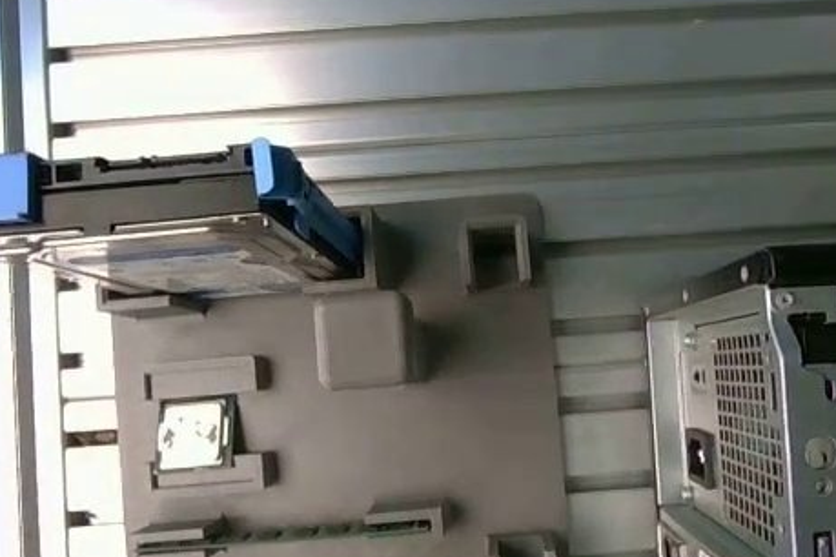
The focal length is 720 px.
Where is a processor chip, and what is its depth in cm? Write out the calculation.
Pixel: (193, 435)
Opposite edges: (157, 435), (230, 435)
Apparent span = 230 - 157 = 73 px
Physical span ~ 3.5 cm
Depth = focal length * physical span / apparent span = 720 * 3.5 / 73 = 34.5 cm
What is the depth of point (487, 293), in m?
0.361
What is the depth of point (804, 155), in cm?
37.2
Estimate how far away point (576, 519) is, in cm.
36.2
